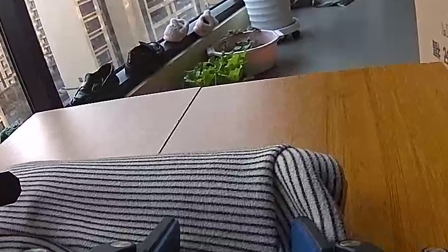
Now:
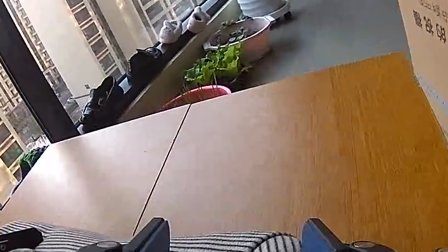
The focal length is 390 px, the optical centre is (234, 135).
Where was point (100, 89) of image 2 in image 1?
[96, 75]
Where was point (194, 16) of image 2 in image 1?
[203, 19]
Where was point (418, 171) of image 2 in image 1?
out of view
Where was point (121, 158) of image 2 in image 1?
[115, 133]
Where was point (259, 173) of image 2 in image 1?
hidden
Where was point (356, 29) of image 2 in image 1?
[364, 56]
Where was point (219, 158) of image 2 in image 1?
[234, 144]
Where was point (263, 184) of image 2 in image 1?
hidden
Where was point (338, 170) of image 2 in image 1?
[381, 172]
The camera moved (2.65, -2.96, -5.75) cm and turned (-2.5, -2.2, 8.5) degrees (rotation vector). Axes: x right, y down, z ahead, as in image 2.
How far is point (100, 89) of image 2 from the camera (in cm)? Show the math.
Same point in image 1: (96, 75)
Lens distortion: too large to triangulate
Depth by eye ≈ 140.7 cm
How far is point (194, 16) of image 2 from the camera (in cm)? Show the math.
Same point in image 1: (203, 19)
Lens distortion: too large to triangulate
Depth by eye ≈ 192.5 cm
